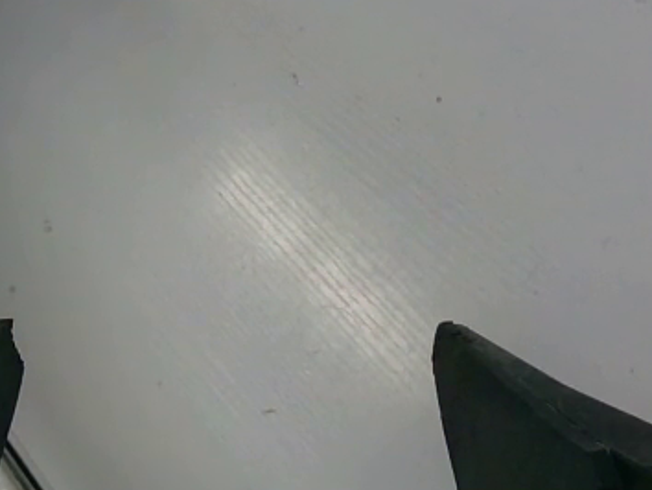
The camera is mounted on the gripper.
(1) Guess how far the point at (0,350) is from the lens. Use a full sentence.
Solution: The camera's distance to the point at (0,350) comes out to 5.2 in.
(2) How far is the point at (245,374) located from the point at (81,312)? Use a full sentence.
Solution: The point at (81,312) lies at a distance from the point at (245,374) of about 3.8 in.
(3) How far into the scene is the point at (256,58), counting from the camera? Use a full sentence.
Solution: The distance from the camera to the point at (256,58) is 15.8 in.
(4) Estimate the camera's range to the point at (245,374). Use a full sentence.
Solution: The point at (245,374) has a depth from the camera of 13.8 in.
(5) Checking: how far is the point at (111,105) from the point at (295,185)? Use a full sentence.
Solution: The point at (111,105) and the point at (295,185) sit about 4.8 in from each other.
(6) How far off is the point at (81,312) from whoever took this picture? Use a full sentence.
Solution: Along the camera's viewing axis, the point at (81,312) is 14.7 in out.
